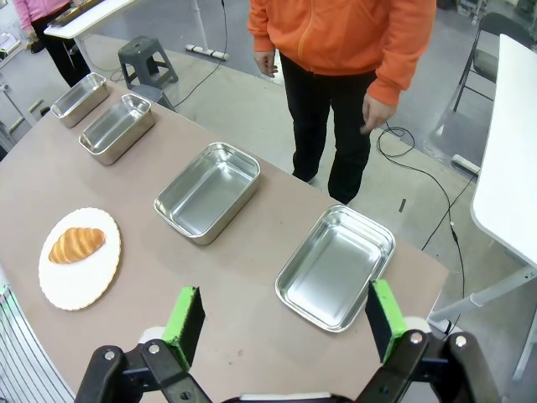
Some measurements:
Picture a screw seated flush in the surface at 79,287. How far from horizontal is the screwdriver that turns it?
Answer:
Approximately 83 deg
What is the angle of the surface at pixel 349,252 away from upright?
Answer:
Approximately 88 deg
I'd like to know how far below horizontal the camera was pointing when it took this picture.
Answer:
Approximately 59 deg
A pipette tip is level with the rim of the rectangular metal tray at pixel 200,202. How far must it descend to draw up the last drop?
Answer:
Approximately 5.1 cm
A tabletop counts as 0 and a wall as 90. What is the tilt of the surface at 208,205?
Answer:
Approximately 2 deg
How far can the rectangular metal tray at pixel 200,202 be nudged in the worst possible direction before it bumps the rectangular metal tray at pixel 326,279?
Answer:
Approximately 12.4 cm
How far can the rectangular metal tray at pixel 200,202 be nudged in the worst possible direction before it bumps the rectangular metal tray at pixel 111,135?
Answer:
Approximately 19.2 cm
